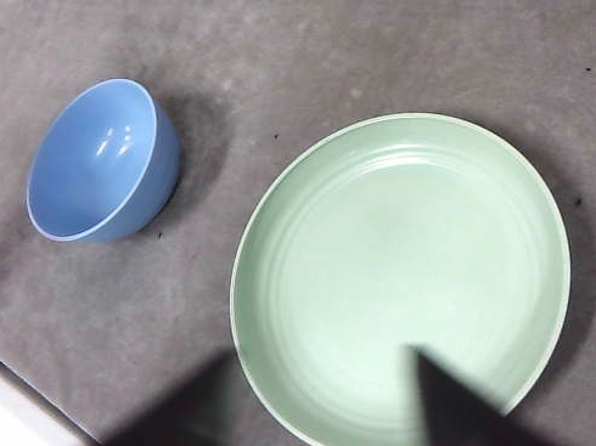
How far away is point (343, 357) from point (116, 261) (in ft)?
0.756

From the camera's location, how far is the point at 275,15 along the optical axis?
18.43 inches

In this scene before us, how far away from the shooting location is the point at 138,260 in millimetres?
447

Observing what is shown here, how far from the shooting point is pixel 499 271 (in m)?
0.298

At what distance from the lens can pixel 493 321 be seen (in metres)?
0.289

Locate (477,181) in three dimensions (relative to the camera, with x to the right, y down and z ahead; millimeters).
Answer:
(104, -24, 315)

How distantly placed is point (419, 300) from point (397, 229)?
0.048 m

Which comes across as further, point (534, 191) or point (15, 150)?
point (15, 150)

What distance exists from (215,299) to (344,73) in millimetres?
191

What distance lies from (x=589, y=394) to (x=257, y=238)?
0.206 meters

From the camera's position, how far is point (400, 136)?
34.0 cm

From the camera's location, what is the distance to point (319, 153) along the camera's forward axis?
1.168ft

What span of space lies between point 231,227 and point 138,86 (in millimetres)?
134

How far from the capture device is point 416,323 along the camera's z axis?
30.7cm

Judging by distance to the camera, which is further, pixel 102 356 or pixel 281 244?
pixel 102 356

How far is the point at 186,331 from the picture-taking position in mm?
396

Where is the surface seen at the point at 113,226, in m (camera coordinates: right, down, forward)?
(-0.131, 0.003, 0.398)

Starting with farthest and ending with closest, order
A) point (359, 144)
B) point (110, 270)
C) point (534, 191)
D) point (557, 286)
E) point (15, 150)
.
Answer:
point (15, 150) > point (110, 270) > point (359, 144) > point (534, 191) > point (557, 286)

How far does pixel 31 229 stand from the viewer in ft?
1.758

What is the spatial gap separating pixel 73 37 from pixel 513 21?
477 millimetres

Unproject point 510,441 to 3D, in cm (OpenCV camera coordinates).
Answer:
(3.1, 3.2, 8.0)

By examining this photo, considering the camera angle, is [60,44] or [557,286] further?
[60,44]

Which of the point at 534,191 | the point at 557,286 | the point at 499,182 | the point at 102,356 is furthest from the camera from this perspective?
the point at 102,356
